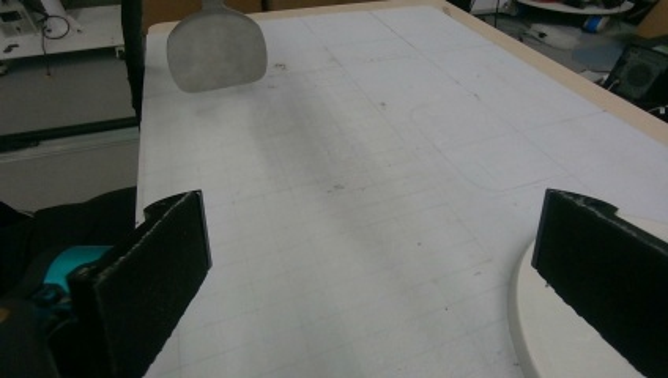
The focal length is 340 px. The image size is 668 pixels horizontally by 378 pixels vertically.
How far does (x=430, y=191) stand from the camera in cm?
29.6

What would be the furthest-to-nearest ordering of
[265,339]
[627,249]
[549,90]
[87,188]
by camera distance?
[87,188], [549,90], [265,339], [627,249]

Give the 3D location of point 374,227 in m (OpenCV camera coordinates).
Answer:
(0.031, 0.030, 0.266)

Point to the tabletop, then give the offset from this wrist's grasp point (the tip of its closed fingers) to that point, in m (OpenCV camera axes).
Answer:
(378, 128), offset (0.039, -0.070, 0.249)

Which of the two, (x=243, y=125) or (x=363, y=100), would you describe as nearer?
(x=243, y=125)

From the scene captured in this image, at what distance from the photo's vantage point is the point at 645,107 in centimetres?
133.5

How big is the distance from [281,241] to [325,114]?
17.5cm

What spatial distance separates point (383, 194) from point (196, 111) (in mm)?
230

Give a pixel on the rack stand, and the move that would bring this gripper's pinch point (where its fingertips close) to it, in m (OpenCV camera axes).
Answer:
[553, 337], offset (0.118, 0.080, 0.084)

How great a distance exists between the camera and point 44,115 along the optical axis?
4.738 feet

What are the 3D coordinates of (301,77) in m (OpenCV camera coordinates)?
(-0.041, -0.141, 0.436)

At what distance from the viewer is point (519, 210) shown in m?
0.282

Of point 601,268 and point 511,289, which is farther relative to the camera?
point 511,289

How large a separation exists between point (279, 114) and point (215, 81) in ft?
0.243

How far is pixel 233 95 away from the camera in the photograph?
40.1 cm

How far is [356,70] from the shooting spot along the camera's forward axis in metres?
0.453

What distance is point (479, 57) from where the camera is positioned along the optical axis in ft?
1.614

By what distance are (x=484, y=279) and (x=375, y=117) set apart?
207mm

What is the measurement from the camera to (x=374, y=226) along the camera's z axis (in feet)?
0.876
